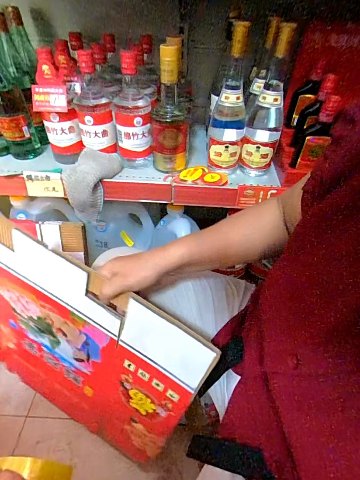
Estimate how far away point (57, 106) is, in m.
0.544
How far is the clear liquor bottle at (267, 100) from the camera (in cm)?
55.3
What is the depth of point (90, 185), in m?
0.572
